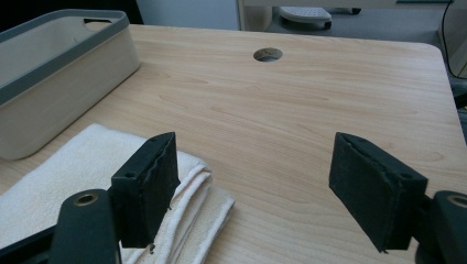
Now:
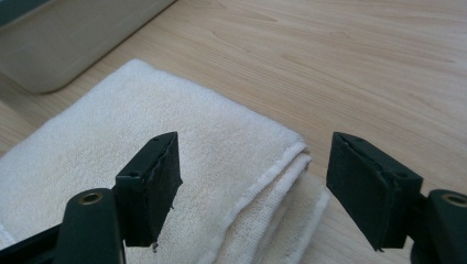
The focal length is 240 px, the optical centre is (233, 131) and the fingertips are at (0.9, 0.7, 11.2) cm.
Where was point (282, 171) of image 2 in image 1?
[188, 183]
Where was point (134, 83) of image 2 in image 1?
[91, 140]
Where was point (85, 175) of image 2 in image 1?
[54, 207]
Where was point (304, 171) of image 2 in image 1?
[207, 183]
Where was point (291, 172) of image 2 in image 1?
[194, 183]
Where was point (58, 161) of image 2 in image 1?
[33, 200]
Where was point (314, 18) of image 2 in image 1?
[235, 78]
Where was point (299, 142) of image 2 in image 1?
[200, 164]
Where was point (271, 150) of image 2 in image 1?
[182, 171]
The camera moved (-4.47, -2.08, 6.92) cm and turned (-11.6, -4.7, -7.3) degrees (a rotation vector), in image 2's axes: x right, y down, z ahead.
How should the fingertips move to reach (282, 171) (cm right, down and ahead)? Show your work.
Same point in image 1: (188, 183)
Lens distortion: small
Without the rotation = (188, 183) rotated by (11.6, 4.7, 7.3) degrees = (206, 129)
Disparity in x = 206 - 282 = -76 px
Pixels from centre = 206 - 233 = -27 px
Depth = (focal length * move right - pixels from centre * move ahead) / disparity = (240 * (-4.47) - (-27) * 6.92) / (-76) = (-1072.8 - (-186.84)) / (-76) = -885.96 / (-76) = 11.7 cm
Right of the camera = (x - centre x) * depth / focal length = (282 - 233) * 11.7 / 240 = 2.4 cm
Down from the camera = (y - centre y) * depth / focal length = (171 - 131) * 11.7 / 240 = 1.9 cm
Offset = (right, down, depth) - fingertips = (2.4, 1.9, 11.7) - (0.9, 0.7, 11.2) = (1.5, 1.2, 0.5) cm
If I closed now, would that point be between the fingertips? maybe
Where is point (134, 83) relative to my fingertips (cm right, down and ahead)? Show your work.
Same point in image 1: (91, 140)
Lens distortion: small
Without the rotation = (91, 140) rotated by (11.6, 4.7, 7.3) degrees = (117, 75)
Disparity in x = 117 - 134 = -17 px
Pixels from centre = 117 - 233 = -116 px
Depth = (focal length * move right - pixels from centre * move ahead) / disparity = (240 * (-4.47) - (-116) * 6.92) / (-17) = (-1072.8 - (-802.72)) / (-17) = -270.08 / (-17) = 15.9 cm
Right of the camera = (x - centre x) * depth / focal length = (134 - 233) * 15.9 / 240 = -6.6 cm
Down from the camera = (y - centre y) * depth / focal length = (83 - 131) * 15.9 / 240 = -3.2 cm
Offset = (right, down, depth) - fingertips = (-6.6, -3.2, 15.9) - (0.9, 0.7, 11.2) = (-7.5, -3.9, 4.7) cm
If I closed now, would that point be between the fingertips? no
